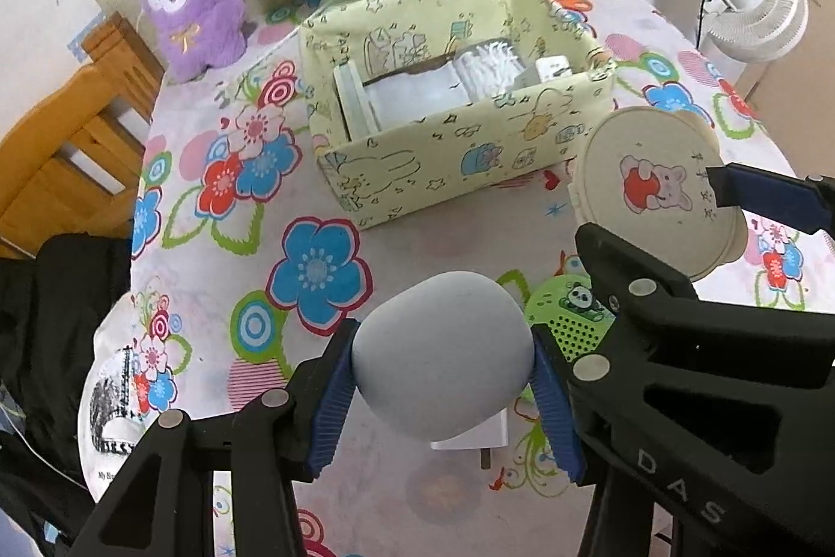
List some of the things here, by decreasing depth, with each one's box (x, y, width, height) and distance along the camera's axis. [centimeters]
white power adapter: [535, 55, 38, 28]; 23.3 cm
green round speaker: [524, 274, 91, 88]; 22.8 cm
round rabbit box: [571, 107, 176, 174]; 12.3 cm

